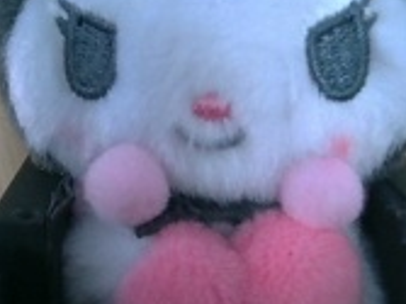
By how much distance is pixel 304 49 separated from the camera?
7.1cm

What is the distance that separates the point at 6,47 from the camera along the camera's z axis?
73mm

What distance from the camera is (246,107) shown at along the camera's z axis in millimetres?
71

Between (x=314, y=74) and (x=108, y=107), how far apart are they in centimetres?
2.8

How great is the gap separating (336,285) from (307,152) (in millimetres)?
18

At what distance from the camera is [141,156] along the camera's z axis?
72 millimetres

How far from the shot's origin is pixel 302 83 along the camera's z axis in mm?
72

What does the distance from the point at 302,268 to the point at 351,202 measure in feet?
0.039

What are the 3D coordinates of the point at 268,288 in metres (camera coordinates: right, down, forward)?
(0.008, 0.017, 0.068)

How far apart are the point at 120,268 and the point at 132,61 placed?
0.029m

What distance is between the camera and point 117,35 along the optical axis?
7.0cm

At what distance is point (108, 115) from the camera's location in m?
0.072

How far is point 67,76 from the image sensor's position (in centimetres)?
7.2

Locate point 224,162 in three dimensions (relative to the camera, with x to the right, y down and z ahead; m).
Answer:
(0.003, 0.001, 0.073)

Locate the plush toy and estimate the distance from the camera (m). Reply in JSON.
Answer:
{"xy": [220, 103], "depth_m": 0.071}
